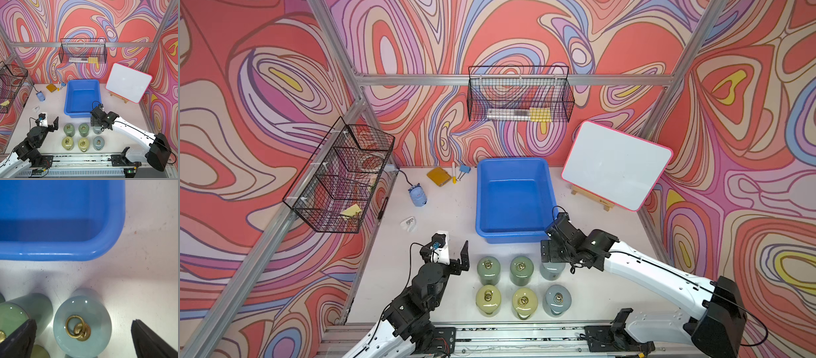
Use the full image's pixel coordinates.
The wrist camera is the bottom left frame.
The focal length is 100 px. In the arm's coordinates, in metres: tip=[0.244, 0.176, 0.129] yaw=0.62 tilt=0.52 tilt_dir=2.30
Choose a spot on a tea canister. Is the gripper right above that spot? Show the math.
Tea canister: at (94, 318)
Spot straight below the gripper: (88, 312)
Gap right in the image ≈ 0.008 m
Gap up in the image ≈ -0.007 m
Image right, in the arm's axes = (cos(yaw), sin(yaw)) = (cos(0.62), sin(0.62)) = (0.814, 0.581)
Image up, in the arm's axes = (-sin(yaw), cos(yaw)) = (-0.581, 0.814)
Move = gap right * image right + gap up * image up = 0.008 * (0.814, 0.581) + (-0.007) * (-0.581, 0.814) = (0.011, -0.001) m
Target = tip + move = (0.244, 0.176) + (0.011, -0.001) = (0.255, 0.175) m
Length of the move = sqrt(0.011^2 + (-0.001)^2) = 0.011 m
Lined up (within 0.02 m)? 0.011 < 0.02, so yes
